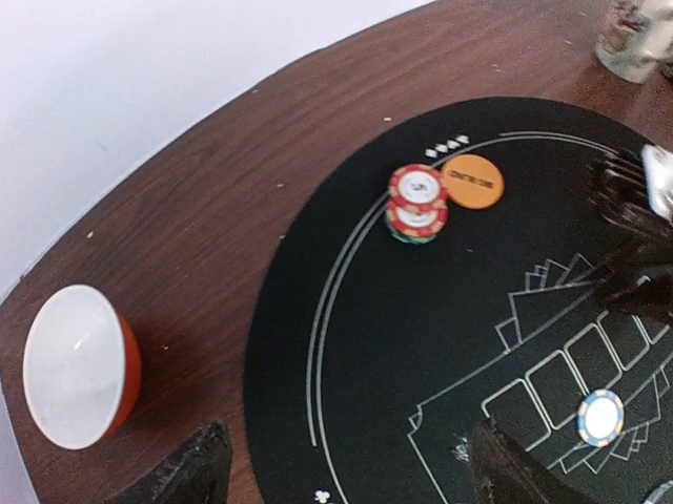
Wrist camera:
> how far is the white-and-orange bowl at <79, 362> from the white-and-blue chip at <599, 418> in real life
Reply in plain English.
I'd say 39.3 cm.
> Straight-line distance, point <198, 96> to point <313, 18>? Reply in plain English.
Just about 14.5 cm.
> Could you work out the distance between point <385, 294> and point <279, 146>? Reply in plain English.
The distance is about 16.0 cm.
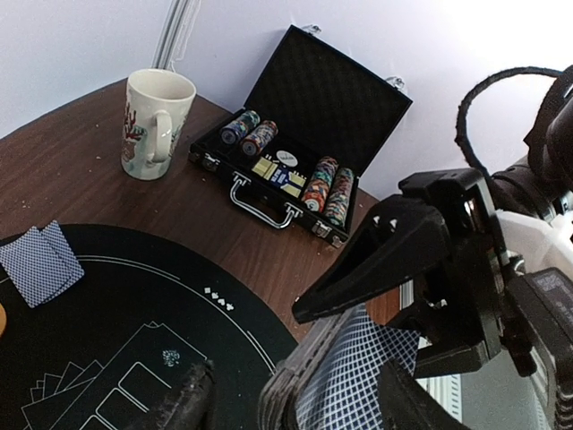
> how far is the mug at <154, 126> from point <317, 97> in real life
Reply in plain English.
I'd say 37.1 cm.
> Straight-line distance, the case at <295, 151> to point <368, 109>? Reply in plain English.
Just about 17.7 cm.
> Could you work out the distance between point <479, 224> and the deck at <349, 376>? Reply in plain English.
The distance is about 8.7 cm.
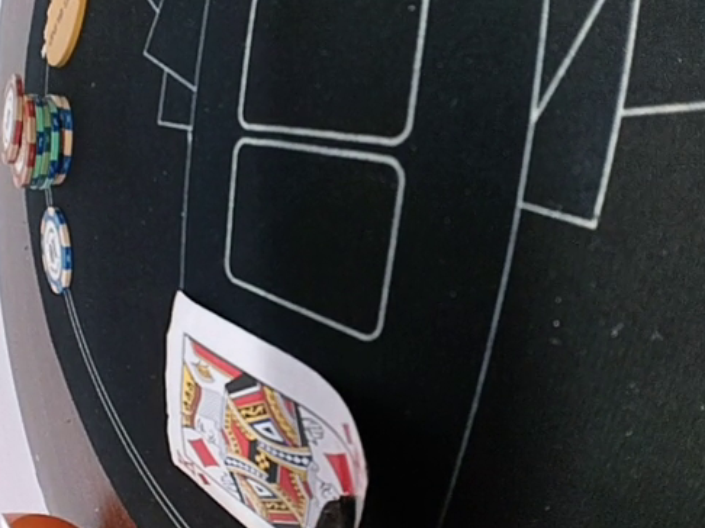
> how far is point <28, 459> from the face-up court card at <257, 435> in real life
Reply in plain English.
I'd say 41.0 cm.
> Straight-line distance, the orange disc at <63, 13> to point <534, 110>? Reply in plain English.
Just about 20.7 cm.
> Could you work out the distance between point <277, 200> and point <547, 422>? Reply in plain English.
The distance is about 6.6 cm.
